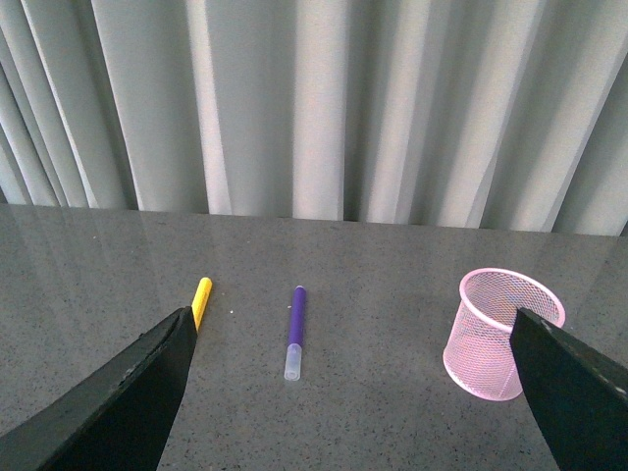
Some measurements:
am i right that pixel [410, 456] is further from camera than pixel [172, 349]
Write 1 for yes and 0 for no. -> 1
Tell me the distance from the viewpoint to pixel [130, 281]. Use cm. Round it. Leave out the unit. -> 51
Which is farther from the spot the photo was taken from, pixel [521, 44] or pixel [51, 398]? -> pixel [521, 44]
So which is further, pixel [412, 404] or pixel [48, 53]? -> pixel [48, 53]
what is distance between pixel [410, 456] and pixel [48, 53]
Use cm. Round it. Leave out the unit. -> 64
What distance separates pixel [51, 398] from pixel [412, 404], in cm? Round it. Leave out the unit. -> 34
